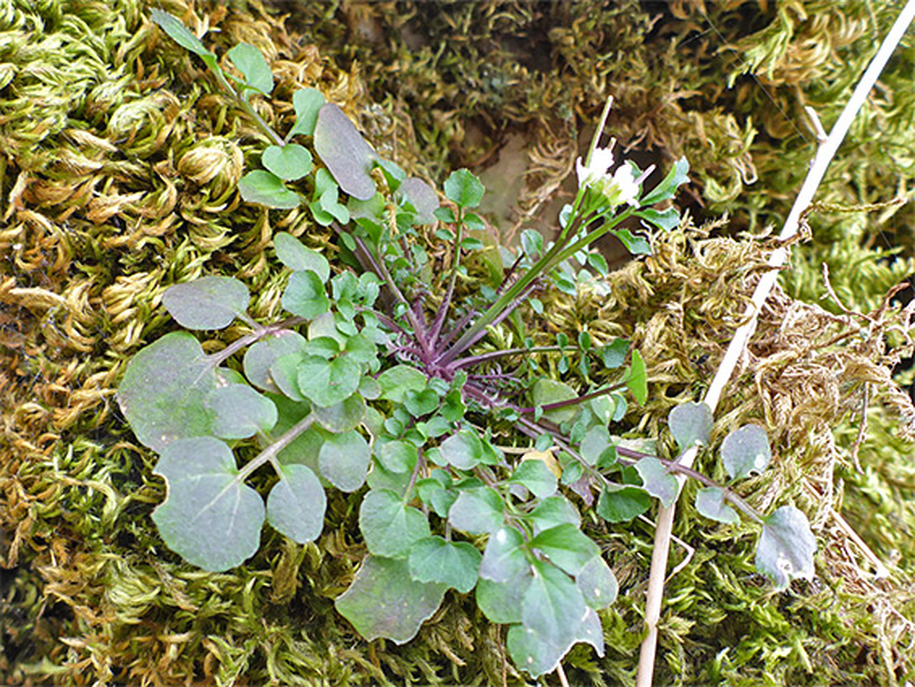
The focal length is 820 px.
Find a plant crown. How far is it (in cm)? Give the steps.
Location: (424, 393)
Edges: (206, 277), (783, 587)
Span in the image = √((783 − 206)² + (587 − 277)²) = 655 px
True span ≈ 9.0 cm
Depth = focal length × true span ÷ span in the image = 820 × 9.0 ÷ 655 = 11.3 cm
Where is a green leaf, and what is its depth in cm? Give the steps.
Location: (207, 505)
Edges: (183, 440), (230, 566)
Span in the image = √((230 − 183)² + (566 − 440)²) = 134 px
True span ≈ 1.6 cm
Depth = focal length × true span ÷ span in the image = 820 × 1.6 ÷ 134 = 9.8 cm
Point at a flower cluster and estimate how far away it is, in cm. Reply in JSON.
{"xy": [608, 181], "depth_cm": 10.1}
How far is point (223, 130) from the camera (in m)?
0.128
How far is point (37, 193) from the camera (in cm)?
11.6
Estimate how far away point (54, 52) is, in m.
0.116
